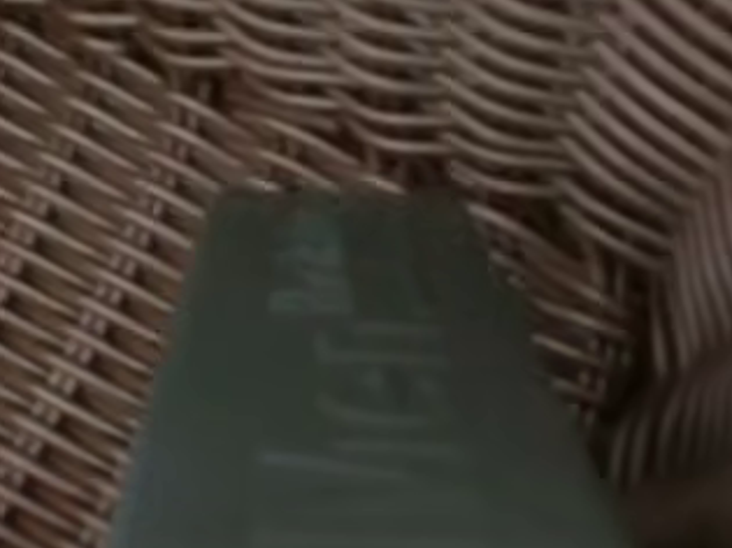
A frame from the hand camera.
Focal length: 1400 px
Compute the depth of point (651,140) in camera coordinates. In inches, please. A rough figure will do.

8 in.

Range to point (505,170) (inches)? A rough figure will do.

9 in.

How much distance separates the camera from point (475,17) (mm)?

210 mm.

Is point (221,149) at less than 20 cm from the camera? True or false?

False.

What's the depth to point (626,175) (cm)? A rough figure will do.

22 cm.

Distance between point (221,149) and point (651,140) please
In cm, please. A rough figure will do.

8 cm.

